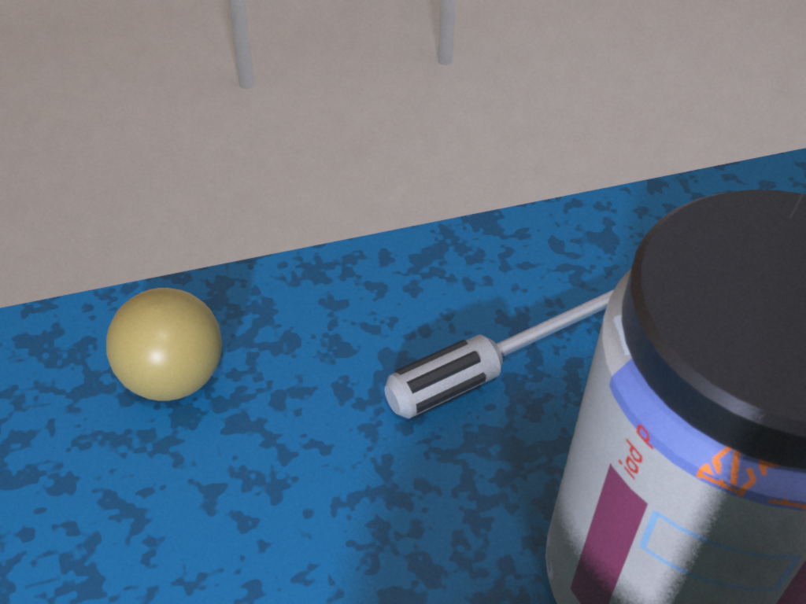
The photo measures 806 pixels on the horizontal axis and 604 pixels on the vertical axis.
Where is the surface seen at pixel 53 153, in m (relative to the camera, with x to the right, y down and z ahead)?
(-0.599, -0.254, 1.708)

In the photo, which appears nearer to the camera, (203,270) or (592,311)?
(592,311)

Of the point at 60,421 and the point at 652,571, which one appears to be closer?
the point at 652,571

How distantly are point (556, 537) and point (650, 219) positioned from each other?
0.591 ft

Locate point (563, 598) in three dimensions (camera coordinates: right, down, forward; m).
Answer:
(0.048, 0.089, 0.298)

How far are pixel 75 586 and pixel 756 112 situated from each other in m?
1.738

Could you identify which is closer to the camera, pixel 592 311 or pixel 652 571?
pixel 652 571

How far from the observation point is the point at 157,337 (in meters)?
0.332

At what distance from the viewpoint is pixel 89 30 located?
6.418 feet

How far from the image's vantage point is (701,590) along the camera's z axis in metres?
0.243

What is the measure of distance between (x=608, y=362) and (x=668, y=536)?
4.4cm

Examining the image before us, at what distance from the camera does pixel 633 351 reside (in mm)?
221

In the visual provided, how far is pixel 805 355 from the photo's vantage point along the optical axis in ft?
0.680

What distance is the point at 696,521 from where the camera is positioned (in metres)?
0.224

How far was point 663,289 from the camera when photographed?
21.9 cm

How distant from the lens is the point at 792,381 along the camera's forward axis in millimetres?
202
